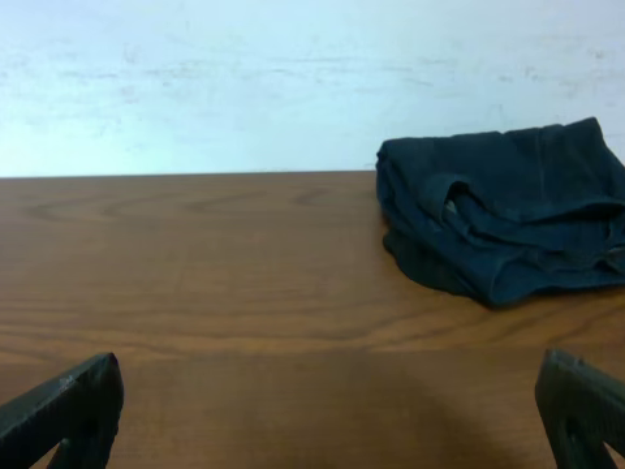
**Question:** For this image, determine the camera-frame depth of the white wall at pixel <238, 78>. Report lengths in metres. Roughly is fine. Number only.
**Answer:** 0.55

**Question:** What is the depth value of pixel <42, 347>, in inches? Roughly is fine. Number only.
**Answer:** 13

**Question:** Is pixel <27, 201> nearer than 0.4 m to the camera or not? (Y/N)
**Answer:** N

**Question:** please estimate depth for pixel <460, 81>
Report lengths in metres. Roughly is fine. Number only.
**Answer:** 0.56

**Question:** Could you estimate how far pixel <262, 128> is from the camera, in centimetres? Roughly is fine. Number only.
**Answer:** 59

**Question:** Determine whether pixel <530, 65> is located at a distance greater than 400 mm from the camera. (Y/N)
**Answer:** Y

